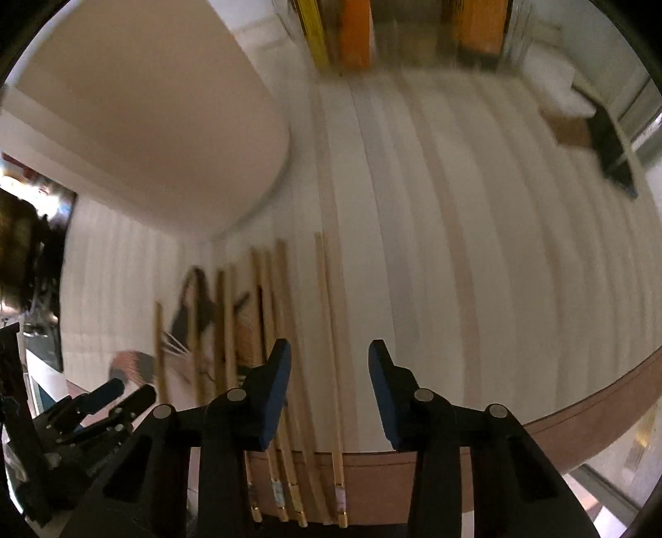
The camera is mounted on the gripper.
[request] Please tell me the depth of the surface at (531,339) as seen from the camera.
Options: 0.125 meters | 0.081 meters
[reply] 0.125 meters
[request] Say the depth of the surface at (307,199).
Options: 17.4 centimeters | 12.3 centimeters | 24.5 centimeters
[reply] 17.4 centimeters
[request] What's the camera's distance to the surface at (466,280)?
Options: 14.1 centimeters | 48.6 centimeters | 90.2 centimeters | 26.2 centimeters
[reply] 14.1 centimeters
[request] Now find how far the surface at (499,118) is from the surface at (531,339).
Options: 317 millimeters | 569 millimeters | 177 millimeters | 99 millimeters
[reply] 177 millimeters
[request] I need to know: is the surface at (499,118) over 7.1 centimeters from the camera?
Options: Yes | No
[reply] Yes
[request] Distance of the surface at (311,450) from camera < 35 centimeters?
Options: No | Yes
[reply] Yes
